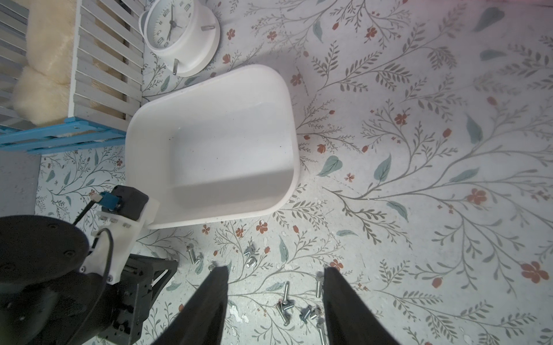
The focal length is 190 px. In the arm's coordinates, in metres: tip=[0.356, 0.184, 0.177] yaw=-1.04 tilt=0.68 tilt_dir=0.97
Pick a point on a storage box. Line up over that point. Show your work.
Storage box: pixel (227, 143)
Spot straight below the gripper: (316, 229)
Error right in the picture ~ -0.131 m
Error up in the picture ~ 0.115 m
Picture right, in the arm's axes = (cos(yaw), sin(yaw)) = (cos(-1.04), sin(-1.04)) = (0.506, -0.862)
Picture up, in the arm's axes = (-sin(yaw), cos(yaw)) = (0.862, 0.506)
Move = error right * picture right + error up * picture up = -0.131 * (0.506, -0.862) + 0.115 * (0.862, 0.506) = (0.033, 0.171) m
Goal = tip + move = (0.356, 0.184) + (0.033, 0.171) = (0.389, 0.355) m
Length of the move = sqrt(0.033**2 + 0.171**2) = 0.174 m
Already lined up (within 0.02 m)? 0.174 >= 0.02, so no
